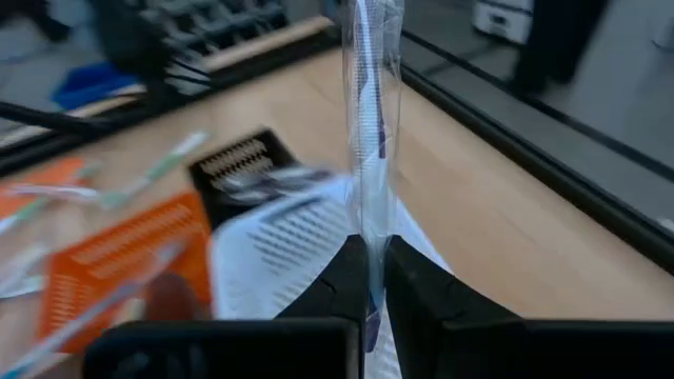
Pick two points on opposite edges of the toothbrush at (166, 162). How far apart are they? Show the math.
Real size: about 17.6 cm
Endpoints: (102, 207), (207, 135)
Size in pixels = sqrt((207 - 102)^2 + (207 - 135)^2) = 127 px
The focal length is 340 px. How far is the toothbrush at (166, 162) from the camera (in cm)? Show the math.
Distance from the camera = focal length * real size / size in pixels = 340 * 17.6 / 127 = 47.1 cm
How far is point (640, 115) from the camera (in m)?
1.59
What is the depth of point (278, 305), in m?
0.30
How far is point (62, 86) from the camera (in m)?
2.00
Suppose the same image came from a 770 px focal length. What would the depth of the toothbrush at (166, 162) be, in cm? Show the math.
Distance from the camera = focal length * real size / size in pixels = 770 * 17.6 / 127 = 106.7 cm
